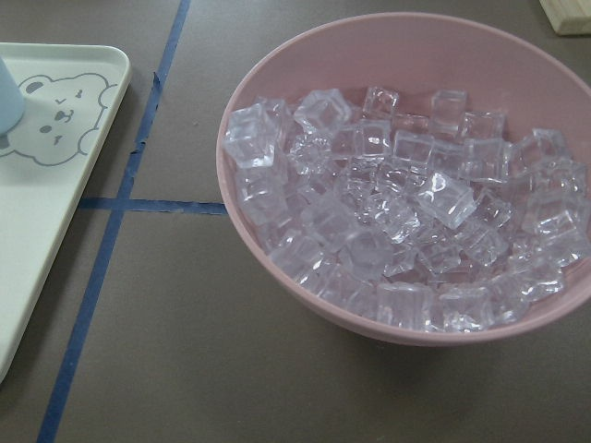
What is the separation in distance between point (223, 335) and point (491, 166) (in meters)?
0.190

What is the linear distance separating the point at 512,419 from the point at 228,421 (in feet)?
0.520

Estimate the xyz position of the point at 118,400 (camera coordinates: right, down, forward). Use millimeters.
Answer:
(-103, 102, 249)

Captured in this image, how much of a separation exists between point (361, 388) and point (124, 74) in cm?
31.3

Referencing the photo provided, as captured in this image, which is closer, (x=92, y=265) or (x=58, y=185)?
(x=92, y=265)

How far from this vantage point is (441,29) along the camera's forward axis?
262mm

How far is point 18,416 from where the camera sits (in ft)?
0.807

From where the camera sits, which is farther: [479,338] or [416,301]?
[416,301]

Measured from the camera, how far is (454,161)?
0.842ft

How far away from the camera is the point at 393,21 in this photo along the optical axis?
10.28 inches

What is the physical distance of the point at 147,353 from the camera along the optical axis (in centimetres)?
26.2

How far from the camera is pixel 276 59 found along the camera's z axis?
24.5cm

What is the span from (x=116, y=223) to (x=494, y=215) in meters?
0.250

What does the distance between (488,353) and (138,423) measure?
0.678 feet

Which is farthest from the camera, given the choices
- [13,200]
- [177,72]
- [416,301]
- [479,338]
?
[177,72]

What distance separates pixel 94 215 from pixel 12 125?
12.4 cm

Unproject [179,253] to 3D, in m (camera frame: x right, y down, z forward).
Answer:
(-0.080, 0.020, 0.295)

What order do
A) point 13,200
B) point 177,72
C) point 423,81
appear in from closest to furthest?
point 423,81 → point 13,200 → point 177,72

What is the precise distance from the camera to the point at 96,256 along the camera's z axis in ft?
0.968

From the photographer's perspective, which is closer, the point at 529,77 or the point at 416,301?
the point at 416,301

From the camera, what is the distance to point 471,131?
0.890ft

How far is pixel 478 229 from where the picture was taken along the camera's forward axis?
0.234 m

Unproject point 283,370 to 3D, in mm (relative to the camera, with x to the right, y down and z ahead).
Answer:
(-8, 87, 255)
